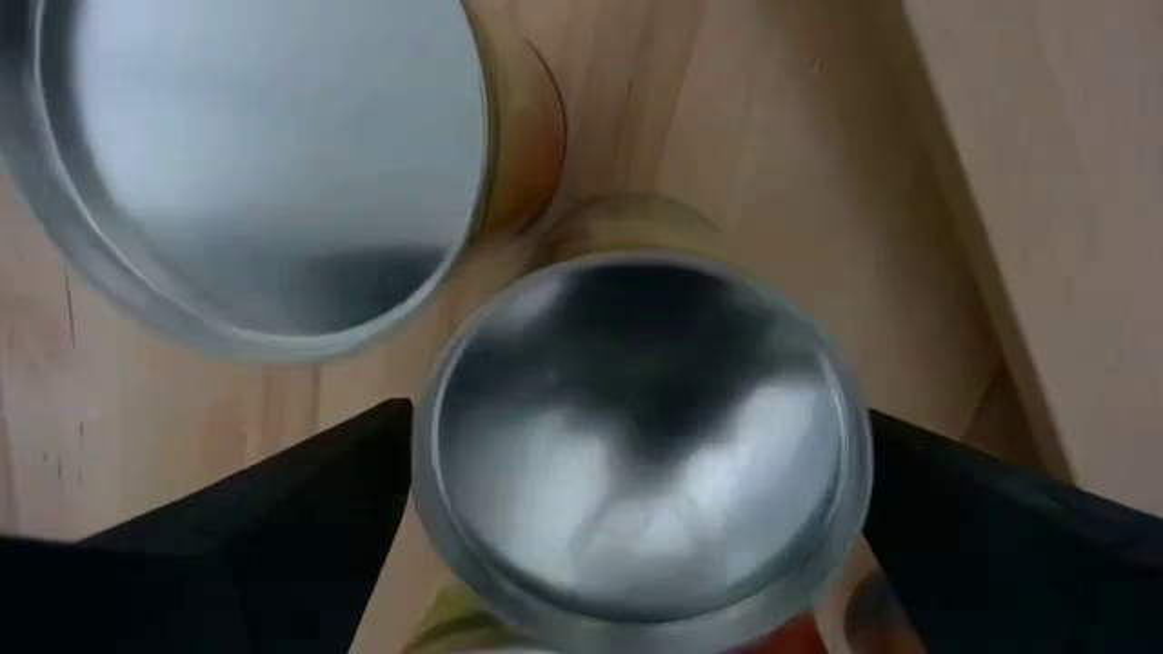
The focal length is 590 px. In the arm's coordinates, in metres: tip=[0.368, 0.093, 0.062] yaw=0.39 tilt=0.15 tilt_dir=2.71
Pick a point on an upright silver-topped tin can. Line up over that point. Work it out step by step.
Upright silver-topped tin can: pixel (640, 445)
Where the gripper would land: (639, 435)
Offset right in the picture ~ 0.000 m
Offset up in the picture ~ 0.009 m
Picture right, in the arm's axes = (cos(yaw), sin(yaw)) = (cos(0.39), sin(0.39)) = (0.925, 0.380)
Picture up, in the arm's axes = (-sin(yaw), cos(yaw)) = (-0.380, 0.925)
Move = offset right * picture right + offset up * picture up = 0.000 * (0.925, 0.380) + 0.009 * (-0.380, 0.925) = (-0.003, 0.008) m
Target = tip + move = (0.368, 0.093) + (-0.003, 0.008) = (0.365, 0.101) m
Distance to move = sqrt((-0.003)**2 + 0.008**2) = 0.009 m
Lined up before the move (within 0.02 m)? 0.009 < 0.02, so yes
